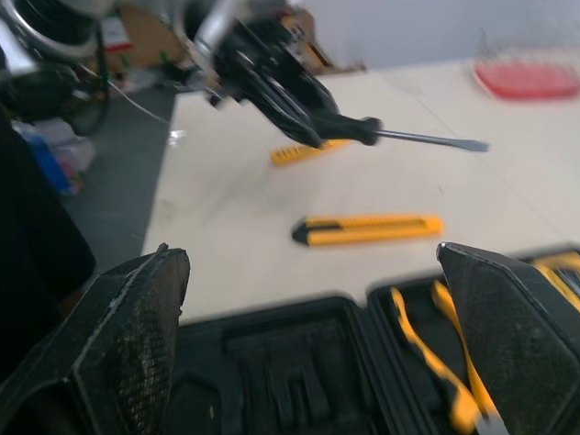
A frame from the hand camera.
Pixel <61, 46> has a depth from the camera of 299 mm.
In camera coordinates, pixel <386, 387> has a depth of 211 mm.
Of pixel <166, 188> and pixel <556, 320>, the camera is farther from pixel <166, 188>.
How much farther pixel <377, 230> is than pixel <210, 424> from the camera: 125 mm.
